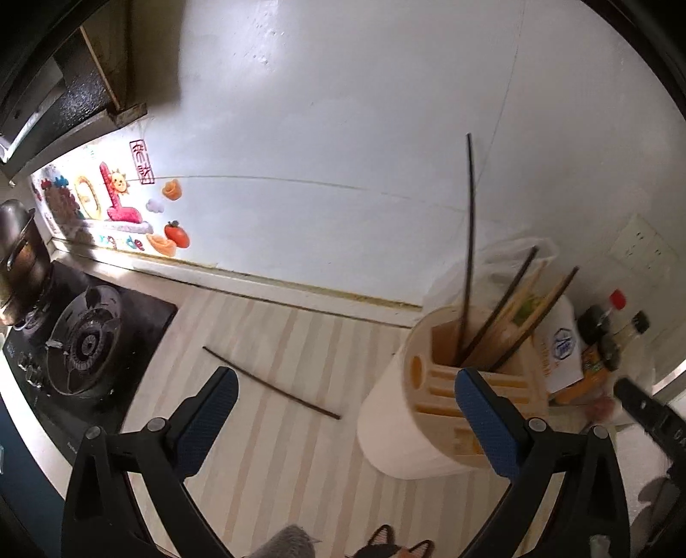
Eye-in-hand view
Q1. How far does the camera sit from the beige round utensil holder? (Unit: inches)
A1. Around 6 inches

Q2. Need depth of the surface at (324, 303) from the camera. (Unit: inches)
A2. Around 17 inches

